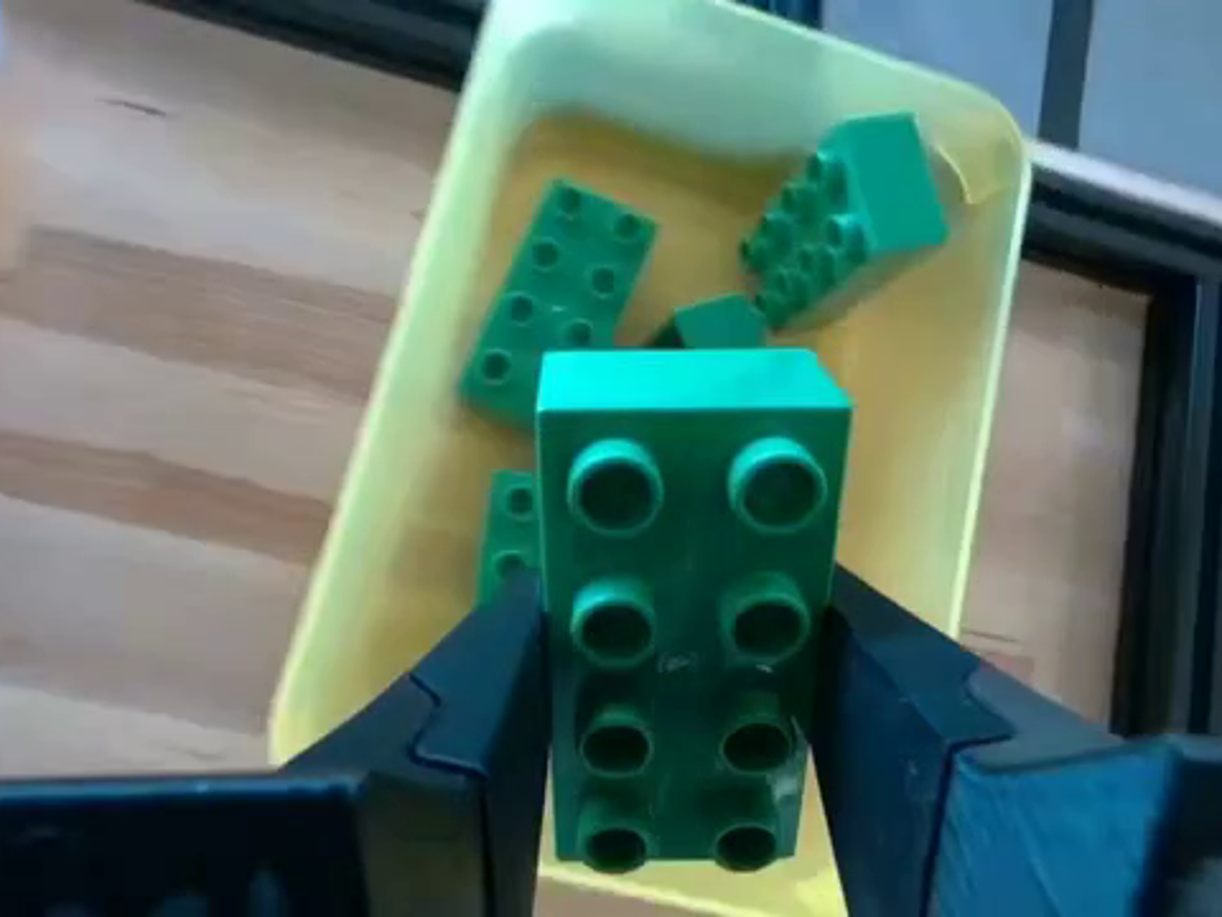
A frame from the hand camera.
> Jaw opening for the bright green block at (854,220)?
3 centimetres
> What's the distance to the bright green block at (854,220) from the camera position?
19 centimetres
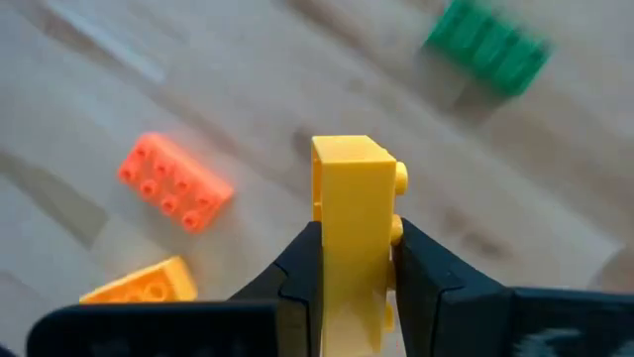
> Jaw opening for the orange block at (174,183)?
4 centimetres
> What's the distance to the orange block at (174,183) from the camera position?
20 centimetres
